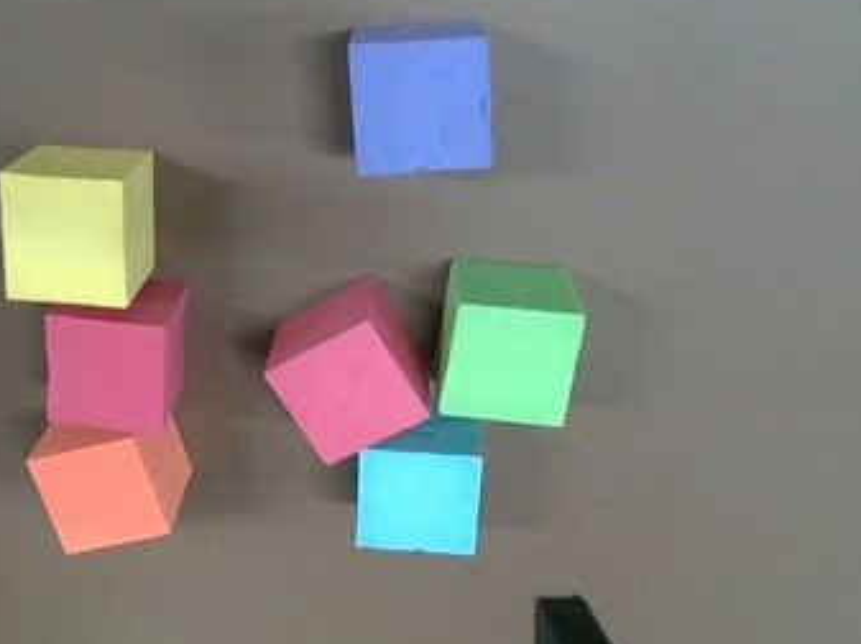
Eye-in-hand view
Q1. Which side of the red block at (111, 489), right or left in the camera view, faces away from the pink block at (343, 364)?
1) right
2) left
A1. 2

Q2. From the camera's view, to sweep the red block at (111, 489) away from the gripper, do you sweep to the right?
1) no
2) yes
A2. 1

Q3. Could the gripper sweep through the whole right half of the photo and hit the yellow block at (77, 208)?
1) yes
2) no
A3. 2

Q4. To stack the purple block at (422, 88) on top of the yellow block at (77, 208), which way across the picture must the purple block at (422, 88) be moved, right or left?
1) left
2) right
A4. 1

